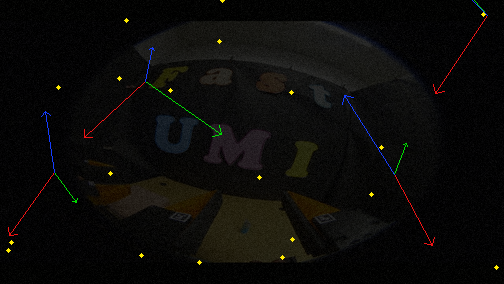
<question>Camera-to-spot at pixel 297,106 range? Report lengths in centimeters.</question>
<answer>69.5 cm</answer>
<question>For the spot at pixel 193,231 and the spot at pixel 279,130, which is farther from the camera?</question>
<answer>The spot at pixel 279,130</answer>
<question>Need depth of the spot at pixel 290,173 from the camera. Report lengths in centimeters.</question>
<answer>75.1 cm</answer>
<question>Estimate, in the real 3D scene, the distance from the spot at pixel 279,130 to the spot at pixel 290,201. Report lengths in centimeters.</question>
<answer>64.7 cm</answer>
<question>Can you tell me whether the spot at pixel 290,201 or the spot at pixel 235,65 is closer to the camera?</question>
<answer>The spot at pixel 290,201</answer>
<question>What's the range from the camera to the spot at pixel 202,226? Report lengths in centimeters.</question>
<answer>7.1 cm</answer>
